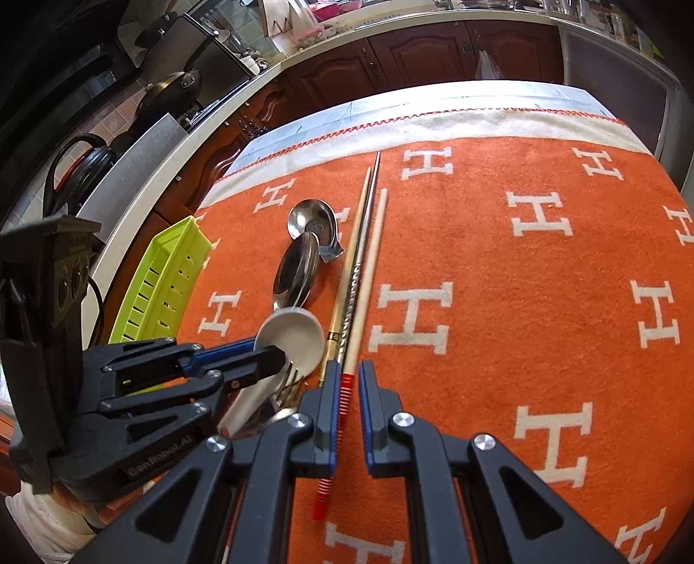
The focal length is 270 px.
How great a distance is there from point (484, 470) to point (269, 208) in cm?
29.2

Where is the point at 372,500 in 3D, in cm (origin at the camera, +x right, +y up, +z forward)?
(1.3, -10.5, 10.9)

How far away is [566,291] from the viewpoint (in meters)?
0.115

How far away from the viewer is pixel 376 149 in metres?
0.249

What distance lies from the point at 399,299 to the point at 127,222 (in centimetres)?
47.0

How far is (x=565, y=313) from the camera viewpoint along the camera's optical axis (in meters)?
0.111

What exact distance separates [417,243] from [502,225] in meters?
0.062

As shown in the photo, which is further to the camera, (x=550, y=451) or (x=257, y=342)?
(x=257, y=342)

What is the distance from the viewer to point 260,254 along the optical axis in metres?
0.239

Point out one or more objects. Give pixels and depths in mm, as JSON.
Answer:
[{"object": "wooden chopstick", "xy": [362, 299], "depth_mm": 165}, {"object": "orange cloth", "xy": [499, 347], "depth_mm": 122}]

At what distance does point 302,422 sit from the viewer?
0.252 ft

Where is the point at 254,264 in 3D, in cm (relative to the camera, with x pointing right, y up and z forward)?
(-8.8, 3.1, 23.6)

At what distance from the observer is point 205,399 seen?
106 millimetres

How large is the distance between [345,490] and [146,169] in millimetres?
633

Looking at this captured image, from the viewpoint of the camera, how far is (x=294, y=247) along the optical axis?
188mm

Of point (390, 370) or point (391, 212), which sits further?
point (391, 212)

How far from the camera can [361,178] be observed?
0.234 metres

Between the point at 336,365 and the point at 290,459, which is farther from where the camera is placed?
the point at 336,365
